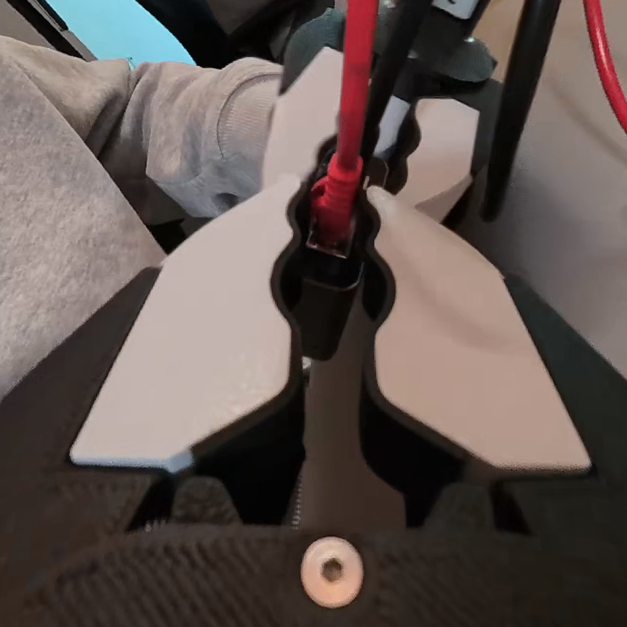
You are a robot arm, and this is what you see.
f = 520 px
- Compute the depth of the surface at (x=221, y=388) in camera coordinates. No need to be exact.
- I'd say 3 inches.
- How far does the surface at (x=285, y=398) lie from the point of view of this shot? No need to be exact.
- About 3 inches from the camera.
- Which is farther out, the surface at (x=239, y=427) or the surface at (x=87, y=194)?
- The surface at (x=87, y=194) is the more distant one.
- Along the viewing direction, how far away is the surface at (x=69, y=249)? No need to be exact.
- The surface at (x=69, y=249) sits about 12 inches away.
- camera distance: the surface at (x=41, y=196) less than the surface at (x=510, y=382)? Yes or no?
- No.
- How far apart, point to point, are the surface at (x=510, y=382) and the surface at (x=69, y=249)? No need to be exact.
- About 12 inches, straight-line.
